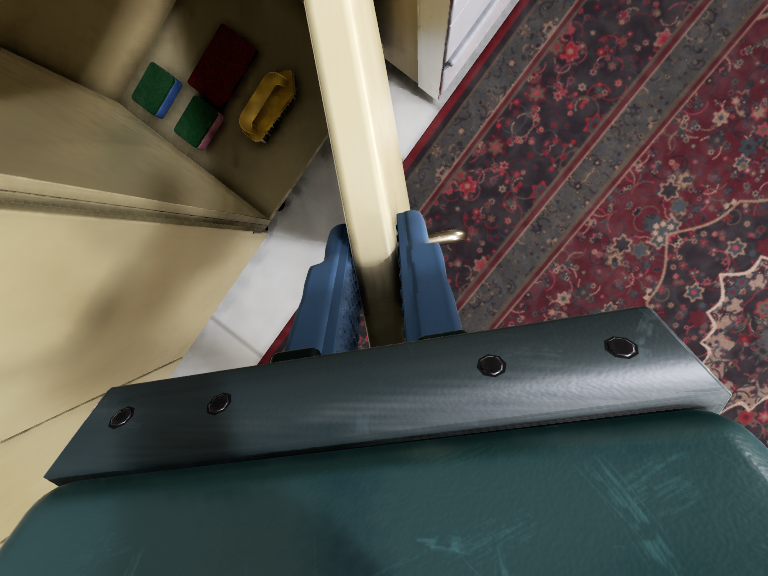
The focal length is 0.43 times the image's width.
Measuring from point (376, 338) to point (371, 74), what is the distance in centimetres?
11.2

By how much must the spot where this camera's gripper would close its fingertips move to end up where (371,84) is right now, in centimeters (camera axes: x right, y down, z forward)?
(-0.3, -5.8, -1.5)

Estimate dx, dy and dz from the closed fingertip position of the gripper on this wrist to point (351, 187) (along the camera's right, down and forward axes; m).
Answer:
(-0.009, -0.013, -0.030)

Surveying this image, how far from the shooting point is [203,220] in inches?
23.07

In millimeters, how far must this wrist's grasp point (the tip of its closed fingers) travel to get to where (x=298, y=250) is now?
813

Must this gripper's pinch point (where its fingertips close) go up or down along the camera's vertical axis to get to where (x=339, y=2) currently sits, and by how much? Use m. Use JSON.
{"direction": "up", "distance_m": 0.072}

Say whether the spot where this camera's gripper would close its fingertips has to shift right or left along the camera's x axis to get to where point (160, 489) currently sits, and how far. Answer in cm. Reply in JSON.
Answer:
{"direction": "left", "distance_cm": 3.2}

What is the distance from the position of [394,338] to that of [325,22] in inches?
4.32

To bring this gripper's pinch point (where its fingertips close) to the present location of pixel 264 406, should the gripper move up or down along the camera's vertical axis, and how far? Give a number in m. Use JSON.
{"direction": "down", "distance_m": 0.043}

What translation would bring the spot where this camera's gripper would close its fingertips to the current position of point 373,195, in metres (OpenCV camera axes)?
(-0.002, -0.010, -0.030)

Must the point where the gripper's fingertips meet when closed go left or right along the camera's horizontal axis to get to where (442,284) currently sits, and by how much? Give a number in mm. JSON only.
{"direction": "right", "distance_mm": 19}

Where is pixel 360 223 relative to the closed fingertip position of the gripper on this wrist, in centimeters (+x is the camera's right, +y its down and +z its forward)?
(-0.6, -0.1, -2.9)

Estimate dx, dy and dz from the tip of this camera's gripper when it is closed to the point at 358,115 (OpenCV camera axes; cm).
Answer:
(-0.7, -3.7, -3.3)

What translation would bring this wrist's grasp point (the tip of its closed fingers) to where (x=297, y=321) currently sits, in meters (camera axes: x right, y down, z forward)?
(-0.023, 0.032, -0.051)

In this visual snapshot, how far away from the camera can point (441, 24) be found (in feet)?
1.780

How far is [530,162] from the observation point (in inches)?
32.98

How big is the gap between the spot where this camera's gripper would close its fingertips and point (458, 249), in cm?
75.7

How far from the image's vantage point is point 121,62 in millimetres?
757

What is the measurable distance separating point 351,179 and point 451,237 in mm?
69

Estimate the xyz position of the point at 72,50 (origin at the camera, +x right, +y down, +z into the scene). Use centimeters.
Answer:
(-59.9, -45.7, 66.9)
